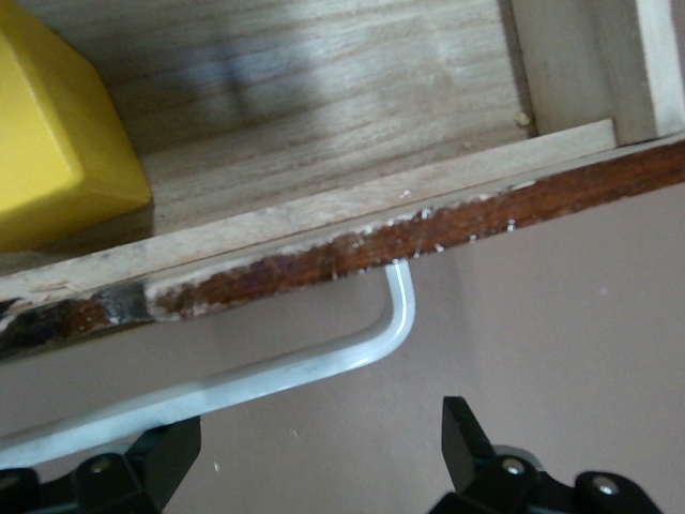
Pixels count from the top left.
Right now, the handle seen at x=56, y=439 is 9 cm from the gripper tips.
